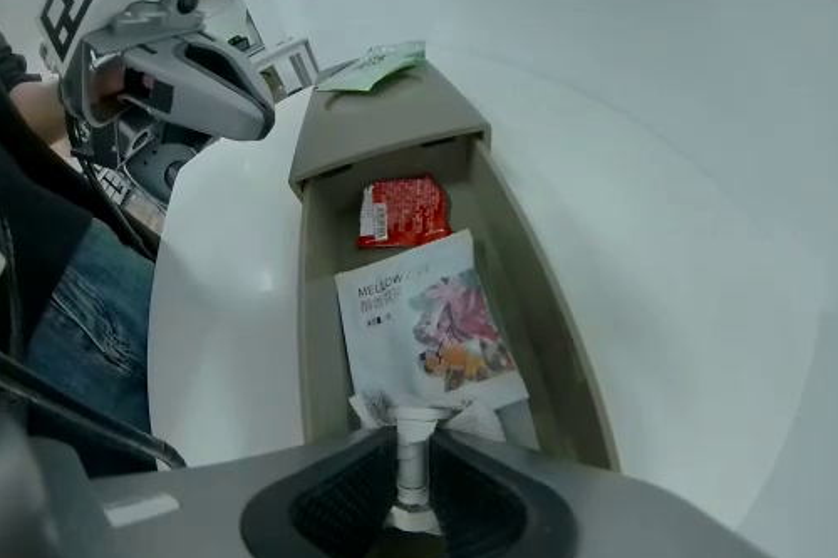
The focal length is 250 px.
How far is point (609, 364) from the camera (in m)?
0.12
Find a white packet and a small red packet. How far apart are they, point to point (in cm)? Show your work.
White packet: at (433, 324), depth ~ 12.8 cm
Small red packet: at (401, 211), depth ~ 16.2 cm
Difference across the image ~ 7.5 cm
Depth difference = 16.2 - 12.8 = 3.4 cm
Total distance = sqrt(difference across the image**2 + depth difference**2) = sqrt(7.5**2 + 3.4**2) = 8.2 cm
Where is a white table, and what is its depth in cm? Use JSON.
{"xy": [225, 335], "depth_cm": 17.8}
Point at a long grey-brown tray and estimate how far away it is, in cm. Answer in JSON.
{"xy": [393, 134], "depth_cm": 12.5}
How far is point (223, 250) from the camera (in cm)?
22.2
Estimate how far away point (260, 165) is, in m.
0.28
